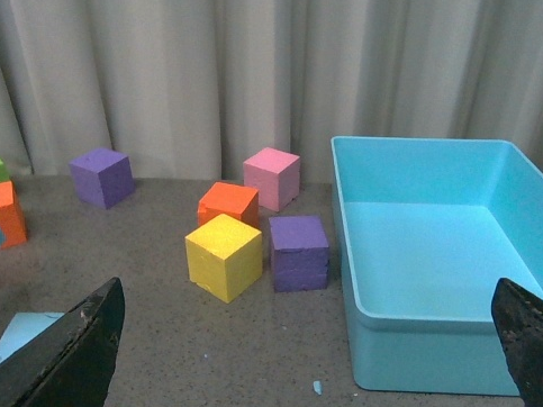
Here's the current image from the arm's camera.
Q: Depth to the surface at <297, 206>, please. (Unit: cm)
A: Close to 65.2 cm.
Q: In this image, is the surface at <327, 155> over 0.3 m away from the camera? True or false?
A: true
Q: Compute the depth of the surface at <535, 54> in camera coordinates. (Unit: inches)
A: I'd say 24.2 in.
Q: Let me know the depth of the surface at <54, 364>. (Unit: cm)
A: About 7.4 cm from the camera.
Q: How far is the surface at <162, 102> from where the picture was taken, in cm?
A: About 64.7 cm.
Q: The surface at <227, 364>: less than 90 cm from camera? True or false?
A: true
